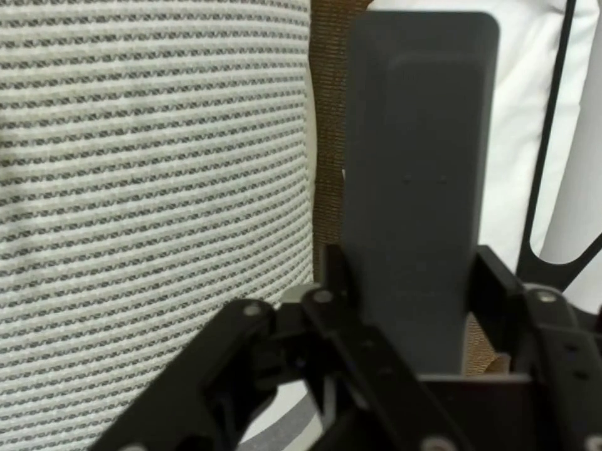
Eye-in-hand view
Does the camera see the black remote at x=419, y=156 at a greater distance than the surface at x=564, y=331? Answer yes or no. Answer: yes
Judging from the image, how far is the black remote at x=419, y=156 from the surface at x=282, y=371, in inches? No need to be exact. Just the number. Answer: 3
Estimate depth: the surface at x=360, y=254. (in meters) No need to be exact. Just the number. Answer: 0.15
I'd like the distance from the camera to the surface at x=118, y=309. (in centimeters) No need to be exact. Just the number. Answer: 22
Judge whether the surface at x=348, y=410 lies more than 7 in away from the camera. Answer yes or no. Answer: no
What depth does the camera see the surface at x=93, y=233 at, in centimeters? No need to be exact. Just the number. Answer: 20
